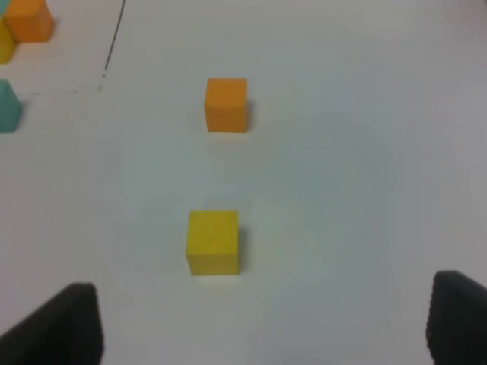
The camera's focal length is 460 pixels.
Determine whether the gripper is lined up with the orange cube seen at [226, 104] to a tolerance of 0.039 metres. yes
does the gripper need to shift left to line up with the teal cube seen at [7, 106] yes
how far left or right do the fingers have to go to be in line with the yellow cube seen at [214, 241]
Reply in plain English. From here, 0.020 metres left.
